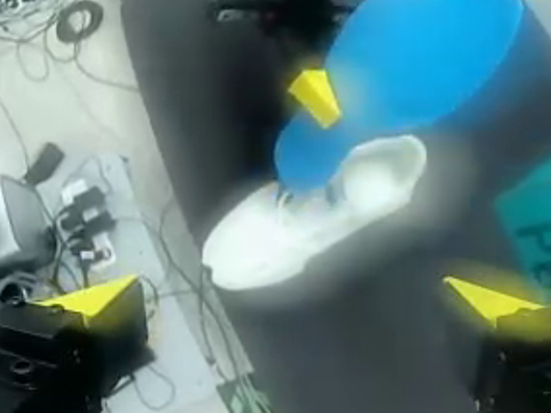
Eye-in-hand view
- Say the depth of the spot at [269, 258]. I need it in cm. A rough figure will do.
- Maybe 46 cm.
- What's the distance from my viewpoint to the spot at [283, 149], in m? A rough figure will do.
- Depth: 0.35 m.
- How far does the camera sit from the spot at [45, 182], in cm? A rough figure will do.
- 119 cm or so.
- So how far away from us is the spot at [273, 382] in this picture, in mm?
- 507 mm or so.
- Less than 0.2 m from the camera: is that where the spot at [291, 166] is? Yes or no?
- No
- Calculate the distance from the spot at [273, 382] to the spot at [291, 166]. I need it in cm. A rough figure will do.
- About 31 cm apart.
